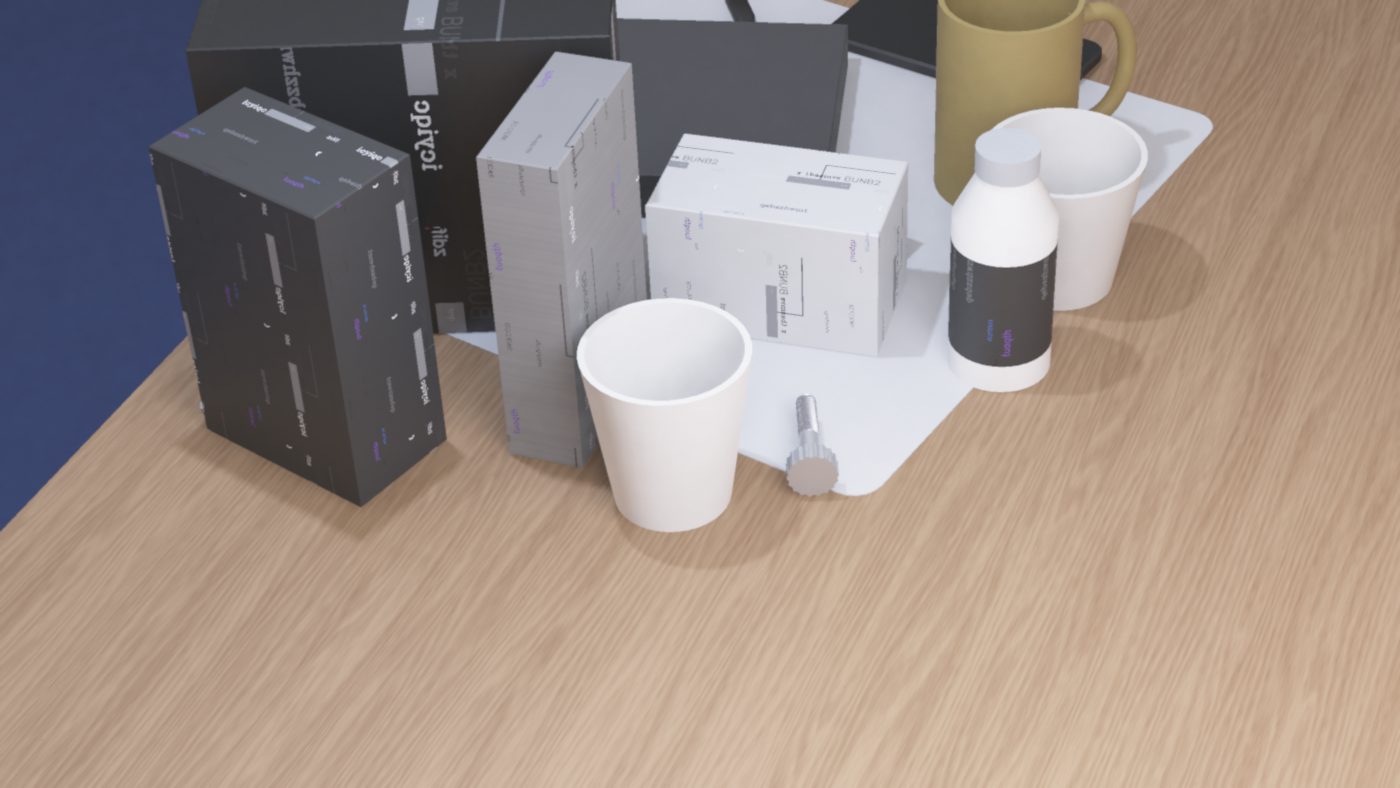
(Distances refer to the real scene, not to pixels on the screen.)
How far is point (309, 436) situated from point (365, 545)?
0.058m

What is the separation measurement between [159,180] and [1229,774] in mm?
528

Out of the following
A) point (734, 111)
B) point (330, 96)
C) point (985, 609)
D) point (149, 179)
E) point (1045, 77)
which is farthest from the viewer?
point (149, 179)

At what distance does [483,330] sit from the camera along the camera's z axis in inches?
49.64

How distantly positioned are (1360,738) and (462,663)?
37.6 cm

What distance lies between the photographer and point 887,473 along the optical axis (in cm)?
116.5

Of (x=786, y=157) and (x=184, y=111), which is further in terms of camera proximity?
(x=184, y=111)

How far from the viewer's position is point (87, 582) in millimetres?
1128

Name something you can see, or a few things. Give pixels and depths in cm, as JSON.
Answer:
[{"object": "bolt", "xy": [811, 456], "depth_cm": 114.0}]

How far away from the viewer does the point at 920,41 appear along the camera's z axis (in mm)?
1451

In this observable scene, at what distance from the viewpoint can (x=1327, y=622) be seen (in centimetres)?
107.8

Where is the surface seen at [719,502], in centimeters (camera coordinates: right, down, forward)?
(0.9, 4.9, 114.1)

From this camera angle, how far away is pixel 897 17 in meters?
1.473

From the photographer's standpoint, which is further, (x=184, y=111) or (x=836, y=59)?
(x=184, y=111)

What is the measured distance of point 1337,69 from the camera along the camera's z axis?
142.6 cm

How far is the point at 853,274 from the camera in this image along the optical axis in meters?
1.206

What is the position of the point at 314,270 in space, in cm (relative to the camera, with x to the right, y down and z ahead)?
(-16.6, -5.3, 108.0)

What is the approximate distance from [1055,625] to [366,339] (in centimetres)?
32.8
